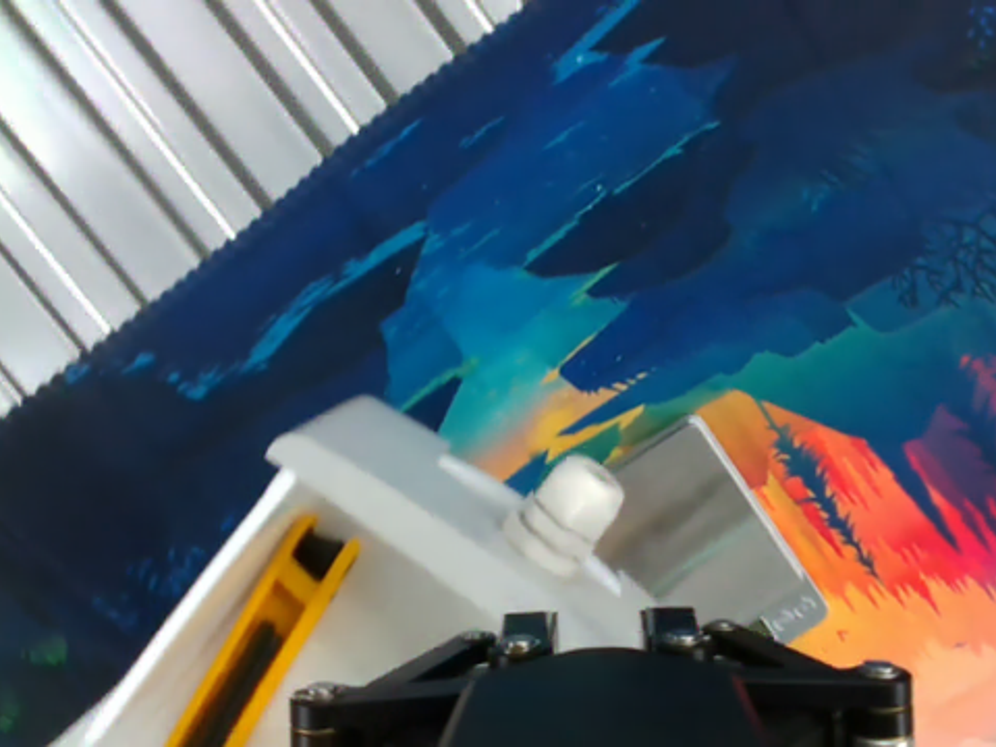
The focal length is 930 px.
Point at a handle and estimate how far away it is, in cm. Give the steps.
Pixel: (571, 505)
Opposite edges: (529, 560), (611, 474)
Span in pixels = sqrt((611 - 529)**2 + (560 - 474)**2) = 119 px
Real span ~ 3.6 cm
Distance = focal length * real span / span in pixels = 930 * 3.6 / 119 = 28.1 cm
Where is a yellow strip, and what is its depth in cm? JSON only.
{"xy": [268, 633], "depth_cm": 33.1}
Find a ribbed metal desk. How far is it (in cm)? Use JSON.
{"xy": [123, 187], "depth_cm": 42.3}
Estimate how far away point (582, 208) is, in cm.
42.1
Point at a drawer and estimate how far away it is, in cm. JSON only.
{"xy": [424, 509], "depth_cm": 26.6}
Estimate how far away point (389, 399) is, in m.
0.436
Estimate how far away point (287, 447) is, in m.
0.261
